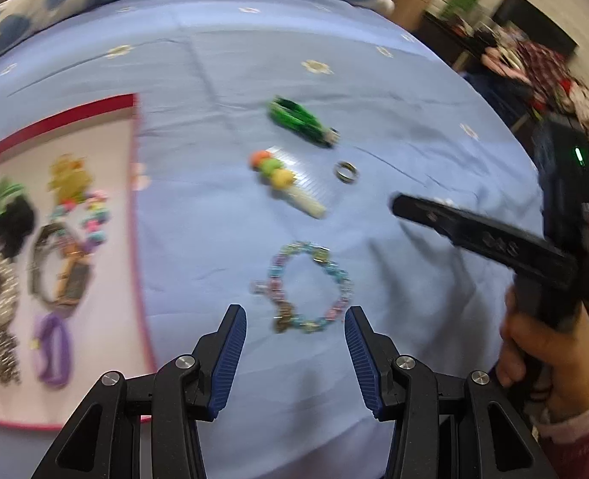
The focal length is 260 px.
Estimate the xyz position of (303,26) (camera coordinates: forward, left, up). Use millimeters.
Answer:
(451, -20, 478)

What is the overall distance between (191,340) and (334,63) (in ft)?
1.500

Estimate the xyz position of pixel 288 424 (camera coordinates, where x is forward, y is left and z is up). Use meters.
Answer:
(0.134, 0.004, -0.113)

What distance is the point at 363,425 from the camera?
5.58 inches

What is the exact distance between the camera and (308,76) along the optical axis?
13.18 inches

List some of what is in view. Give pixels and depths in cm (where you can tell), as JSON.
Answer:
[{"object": "watch", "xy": [58, 268]}, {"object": "pastel bead bracelet", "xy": [305, 287]}, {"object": "red-rimmed tray", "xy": [117, 271], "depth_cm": 15.2}, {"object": "purple tie", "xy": [53, 349]}]

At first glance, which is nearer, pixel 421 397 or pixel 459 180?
pixel 421 397

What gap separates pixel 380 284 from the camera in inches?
7.92

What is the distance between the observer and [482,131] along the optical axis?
17.76 inches

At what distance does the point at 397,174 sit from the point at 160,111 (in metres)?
0.271

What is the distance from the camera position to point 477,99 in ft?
1.830

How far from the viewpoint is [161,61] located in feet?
0.902

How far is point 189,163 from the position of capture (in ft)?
0.698

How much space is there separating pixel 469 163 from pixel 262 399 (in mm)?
433

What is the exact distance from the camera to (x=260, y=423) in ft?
0.430

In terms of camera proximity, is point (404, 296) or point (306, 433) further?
point (404, 296)

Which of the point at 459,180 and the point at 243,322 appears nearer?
the point at 243,322

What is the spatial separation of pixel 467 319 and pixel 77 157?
0.410 metres
